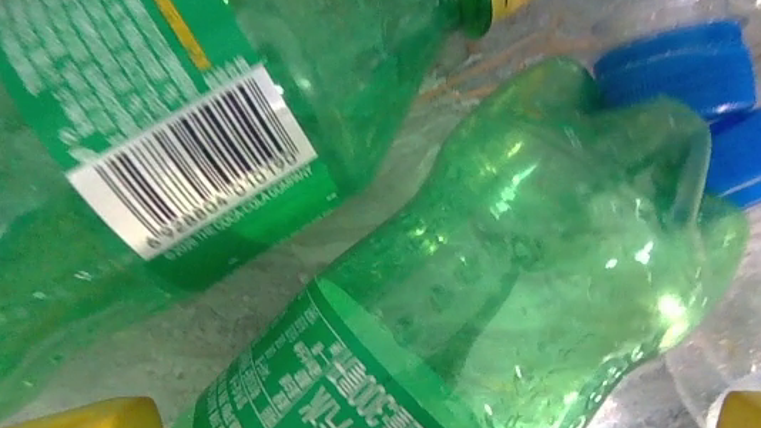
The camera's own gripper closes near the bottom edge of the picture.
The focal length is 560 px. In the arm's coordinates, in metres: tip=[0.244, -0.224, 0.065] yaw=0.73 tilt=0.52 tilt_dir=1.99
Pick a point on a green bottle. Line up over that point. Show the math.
Green bottle: at (508, 287)
Where the gripper would land: (436, 426)
Error right in the image ≈ 0.011 m
Error up in the image ≈ 0.024 m
Image right, in the arm's axes = (cos(yaw), sin(yaw)) = (cos(0.73), sin(0.73)) = (0.745, 0.667)
Image up, in the arm's axes = (-sin(yaw), cos(yaw)) = (-0.667, 0.745)
Move = error right · image right + error up · image up = 0.011 · (0.745, 0.667) + 0.024 · (-0.667, 0.745) = (-0.008, 0.025) m
Target = tip + move = (0.244, -0.224) + (-0.008, 0.025) = (0.236, -0.199) m
Length of the move = √((-0.008)² + 0.025²) = 0.026 m
Lined up before moving (within 0.02 m)? 0.026 ≥ 0.02, so no
